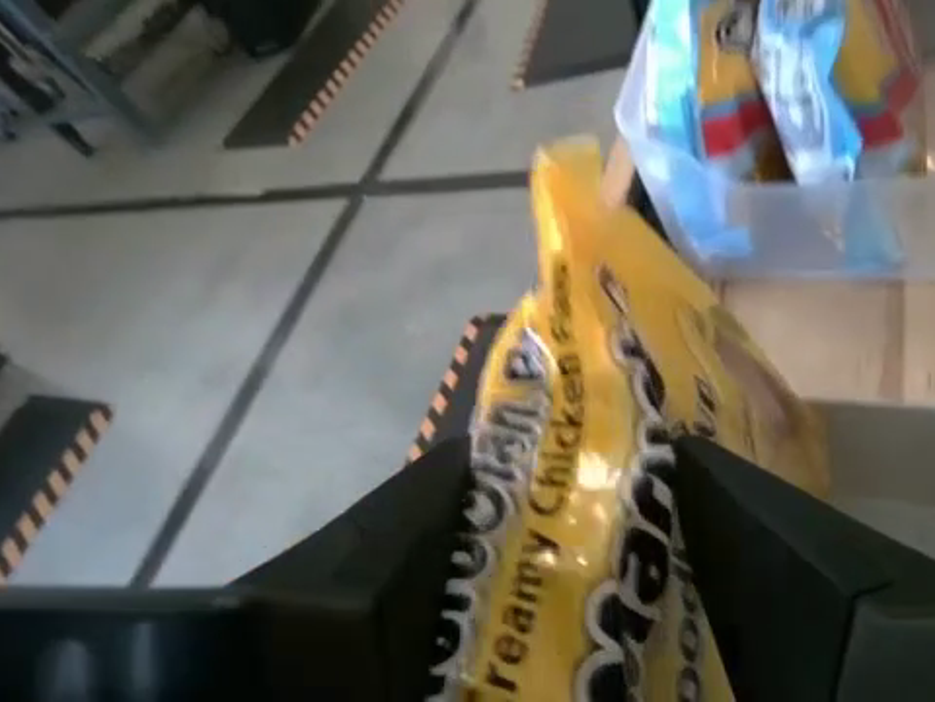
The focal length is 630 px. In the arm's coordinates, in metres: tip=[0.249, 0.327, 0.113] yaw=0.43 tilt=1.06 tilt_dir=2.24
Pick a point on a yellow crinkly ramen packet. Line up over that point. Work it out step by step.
Yellow crinkly ramen packet: at (630, 496)
Spot straight below the gripper: (584, 466)
Error right in the image ≈ 0.010 m
Error up in the image ≈ -0.014 m
Image right, in the arm's axes = (cos(yaw), sin(yaw)) = (cos(0.43), sin(0.43)) = (0.909, 0.417)
Image up, in the arm's axes = (-sin(yaw), cos(yaw)) = (-0.417, 0.909)
Move = error right * image right + error up * image up = 0.010 * (0.909, 0.417) + (-0.014) * (-0.417, 0.909) = (0.015, -0.009) m
New position = tip + move = (0.249, 0.327) + (0.015, -0.009) = (0.264, 0.318) m
Distance to move = sqrt(0.015^2 + (-0.009)^2) = 0.017 m
Lined up before the move (within 0.02 m)? 0.017 < 0.02, so yes
